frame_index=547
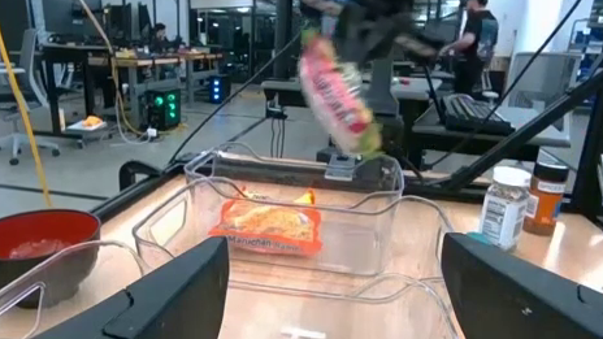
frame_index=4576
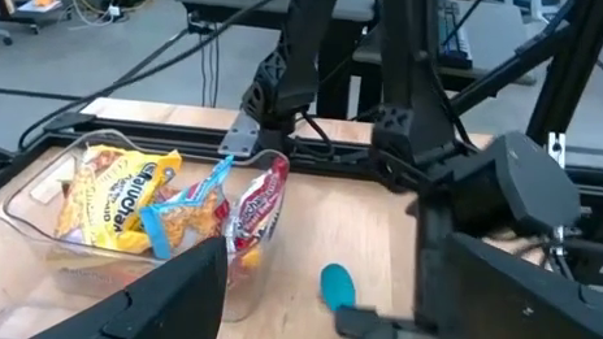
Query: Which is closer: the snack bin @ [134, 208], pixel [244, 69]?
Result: the snack bin @ [134, 208]
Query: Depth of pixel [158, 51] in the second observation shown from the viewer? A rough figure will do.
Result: 3.09m
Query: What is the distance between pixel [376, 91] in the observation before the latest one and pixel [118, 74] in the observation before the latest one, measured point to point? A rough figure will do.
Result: 4.59m
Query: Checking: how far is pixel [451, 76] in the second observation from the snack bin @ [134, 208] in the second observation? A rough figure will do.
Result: 0.63m
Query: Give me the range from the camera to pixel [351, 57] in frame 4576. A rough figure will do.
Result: 0.86m
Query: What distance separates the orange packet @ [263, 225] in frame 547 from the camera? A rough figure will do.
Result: 0.50m
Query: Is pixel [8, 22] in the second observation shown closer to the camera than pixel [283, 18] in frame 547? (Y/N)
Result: N
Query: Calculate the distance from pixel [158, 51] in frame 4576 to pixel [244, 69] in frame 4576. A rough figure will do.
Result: 0.65m
